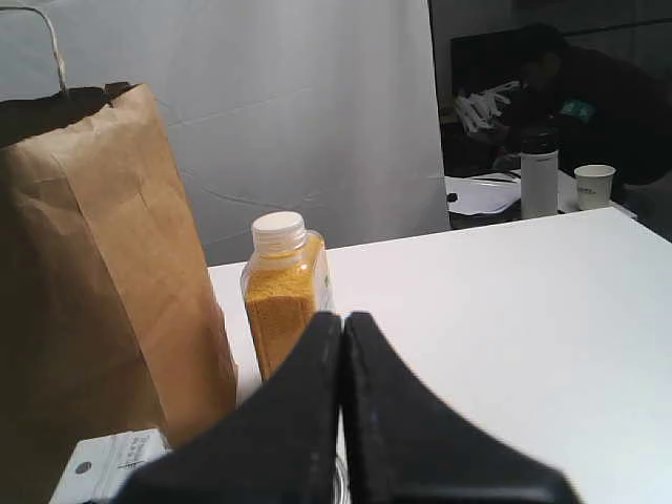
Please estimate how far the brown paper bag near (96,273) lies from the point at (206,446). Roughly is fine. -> 25 cm
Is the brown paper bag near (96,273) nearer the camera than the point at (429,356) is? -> yes
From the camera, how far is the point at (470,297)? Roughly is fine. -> 55 cm
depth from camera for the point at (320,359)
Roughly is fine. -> 9 cm
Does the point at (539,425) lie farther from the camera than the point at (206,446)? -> yes
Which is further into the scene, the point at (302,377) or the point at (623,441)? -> the point at (623,441)
